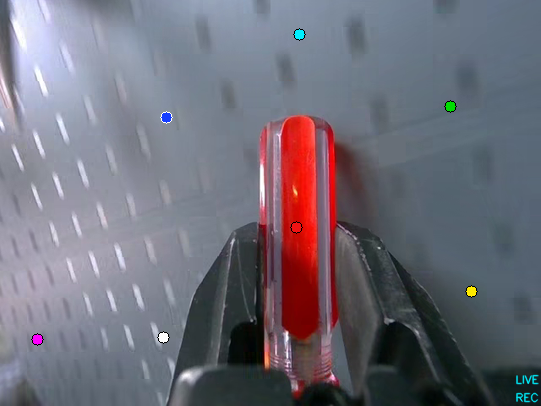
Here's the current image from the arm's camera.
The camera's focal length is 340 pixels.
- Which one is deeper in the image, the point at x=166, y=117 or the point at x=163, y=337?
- the point at x=163, y=337
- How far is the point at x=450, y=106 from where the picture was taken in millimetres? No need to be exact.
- 93 millimeters
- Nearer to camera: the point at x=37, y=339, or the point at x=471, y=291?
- the point at x=471, y=291
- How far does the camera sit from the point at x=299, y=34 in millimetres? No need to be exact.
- 106 millimeters
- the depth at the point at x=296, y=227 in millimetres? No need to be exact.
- 92 millimeters
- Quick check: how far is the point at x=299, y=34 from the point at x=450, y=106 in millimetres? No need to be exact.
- 52 millimeters
